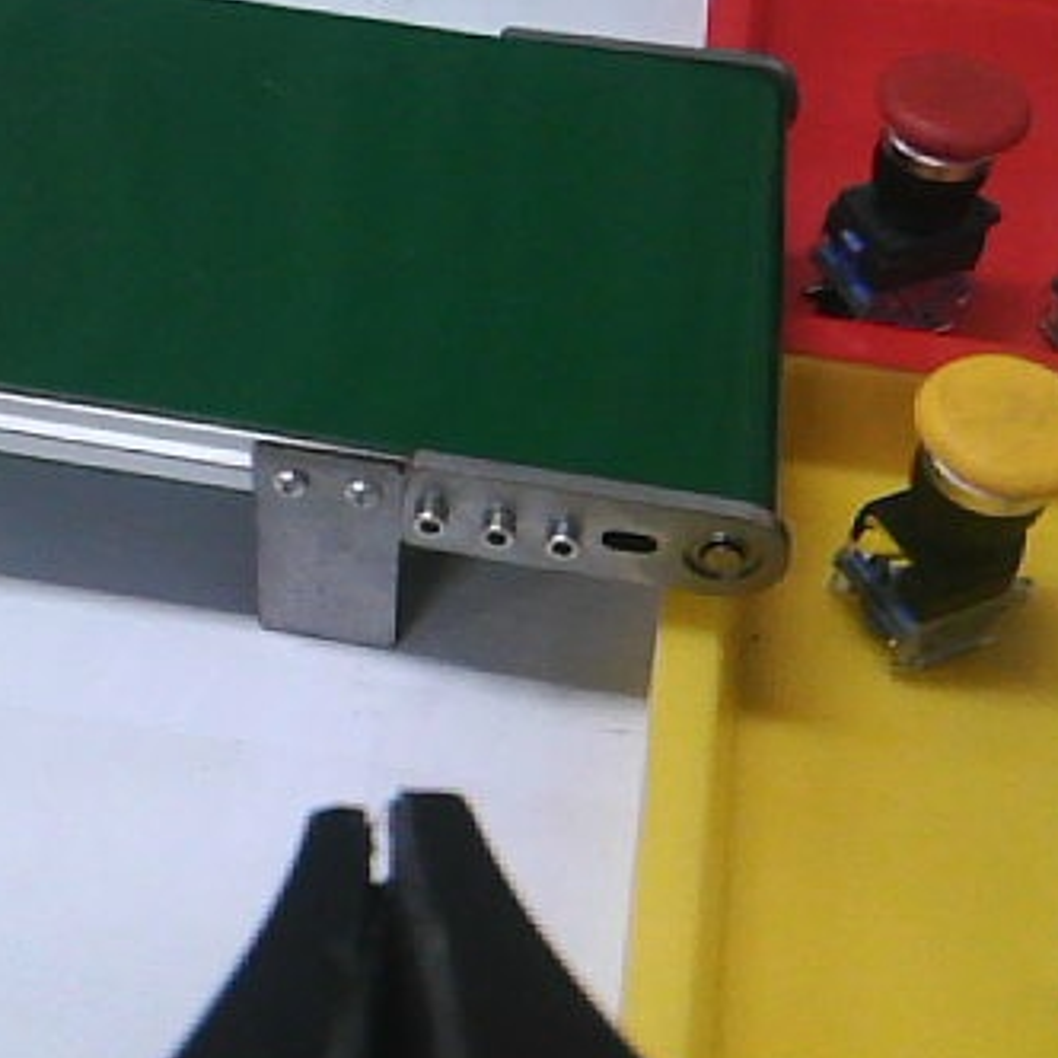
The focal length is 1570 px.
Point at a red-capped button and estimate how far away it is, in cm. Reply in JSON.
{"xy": [951, 103], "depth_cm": 39.5}
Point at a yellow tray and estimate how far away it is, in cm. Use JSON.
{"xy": [881, 849], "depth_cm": 35.1}
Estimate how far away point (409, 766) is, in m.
0.36
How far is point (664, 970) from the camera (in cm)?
30.5
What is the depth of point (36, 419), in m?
0.34
